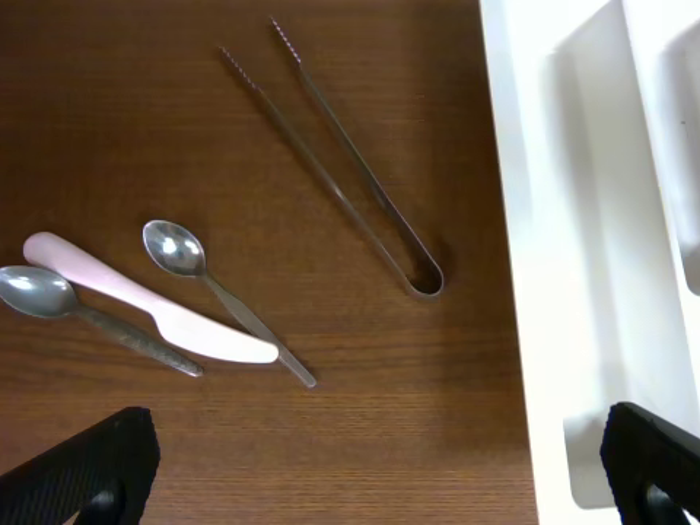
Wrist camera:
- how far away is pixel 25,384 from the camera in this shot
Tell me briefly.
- 12 inches, roughly.
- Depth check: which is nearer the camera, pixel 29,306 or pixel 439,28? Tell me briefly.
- It looks like pixel 29,306 is nearer.
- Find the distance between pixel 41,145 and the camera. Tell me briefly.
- About 13 inches.
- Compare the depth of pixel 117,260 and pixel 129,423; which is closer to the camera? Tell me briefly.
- Pixel 129,423 is nearer.
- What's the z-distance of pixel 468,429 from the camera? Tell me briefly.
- Around 11 inches.
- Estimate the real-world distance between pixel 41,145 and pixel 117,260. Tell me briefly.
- My estimate is 4 inches.
